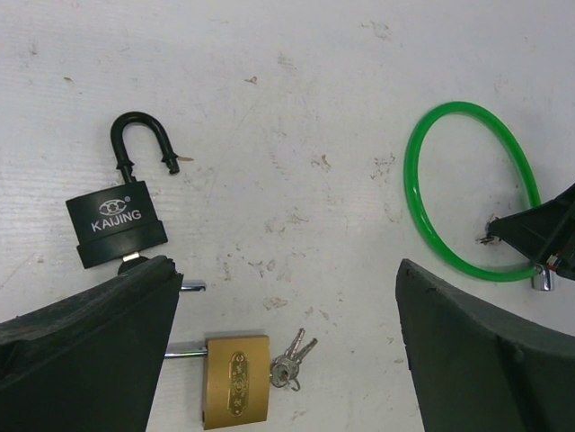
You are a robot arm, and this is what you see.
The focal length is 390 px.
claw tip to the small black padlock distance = 16.2 centimetres.
